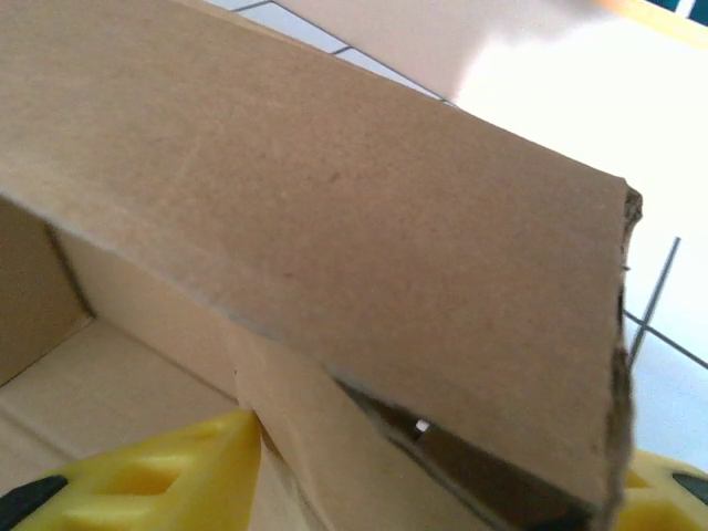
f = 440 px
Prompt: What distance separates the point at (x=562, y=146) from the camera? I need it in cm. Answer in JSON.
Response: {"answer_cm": 31.8}

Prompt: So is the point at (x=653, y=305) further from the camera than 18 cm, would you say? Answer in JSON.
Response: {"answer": true}

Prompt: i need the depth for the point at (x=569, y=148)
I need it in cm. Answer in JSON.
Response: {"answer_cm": 31.6}

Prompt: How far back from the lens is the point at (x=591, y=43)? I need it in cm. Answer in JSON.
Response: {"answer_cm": 27.1}

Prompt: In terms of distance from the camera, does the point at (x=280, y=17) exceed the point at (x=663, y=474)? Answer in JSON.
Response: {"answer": true}

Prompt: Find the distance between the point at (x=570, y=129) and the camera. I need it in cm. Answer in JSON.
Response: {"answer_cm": 30.8}

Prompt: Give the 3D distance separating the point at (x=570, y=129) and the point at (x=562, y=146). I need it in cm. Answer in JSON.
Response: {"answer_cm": 1.3}

